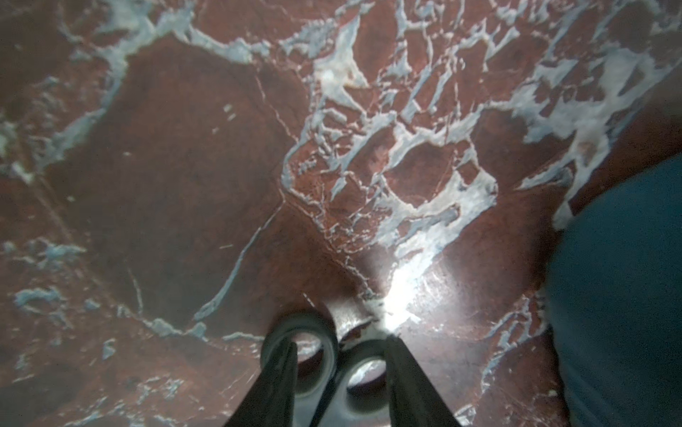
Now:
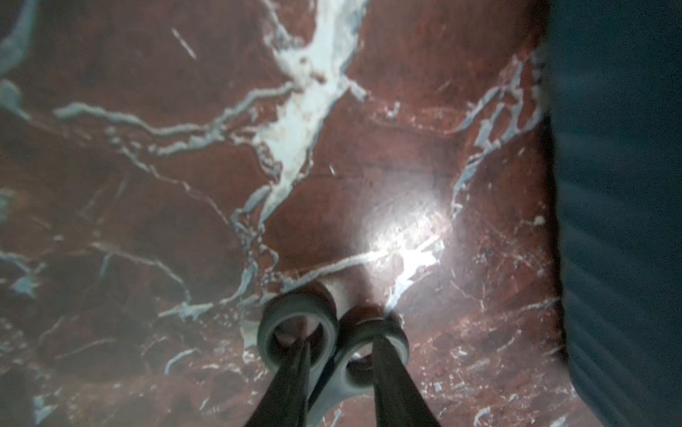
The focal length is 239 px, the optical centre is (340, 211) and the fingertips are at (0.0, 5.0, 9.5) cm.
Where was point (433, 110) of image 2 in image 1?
[467, 327]
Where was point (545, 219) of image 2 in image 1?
[557, 392]
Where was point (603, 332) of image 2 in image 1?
out of view
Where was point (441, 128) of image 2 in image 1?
[473, 337]
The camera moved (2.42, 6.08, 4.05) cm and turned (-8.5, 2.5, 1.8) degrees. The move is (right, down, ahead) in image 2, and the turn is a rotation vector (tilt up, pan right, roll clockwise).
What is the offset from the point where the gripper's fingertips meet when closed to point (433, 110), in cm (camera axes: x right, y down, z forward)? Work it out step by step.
Match in image 1: (467, 327)
Lens distortion: small, but non-square pixels can throw off triangulation
Estimated depth ≈ 7.6 cm
Right of the camera ≈ 3.0 cm
Down from the camera ≈ -3.0 cm
Offset = (right, down, depth) - fingertips = (3.0, -3.0, 7.6) - (0.0, 5.0, 9.5) = (3.0, -8.0, -1.9) cm
Would closing now pinch that exact spot? no
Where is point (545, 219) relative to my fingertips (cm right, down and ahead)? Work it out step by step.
Match in image 1: (557, 392)
Lens distortion: small, but non-square pixels can throw off triangulation
Estimated depth ≈ 9.7 cm
Right of the camera = (x - centre x) · depth / focal length = (545 - 340) · 9.7 / 239 = 8.3 cm
Down from the camera = (y - centre y) · depth / focal length = (219 - 211) · 9.7 / 239 = 0.3 cm
Offset = (right, down, depth) - fingertips = (8.3, 0.3, 9.7) - (0.0, 5.0, 9.5) = (8.3, -4.7, 0.2) cm
Would closing now pinch that exact spot? no
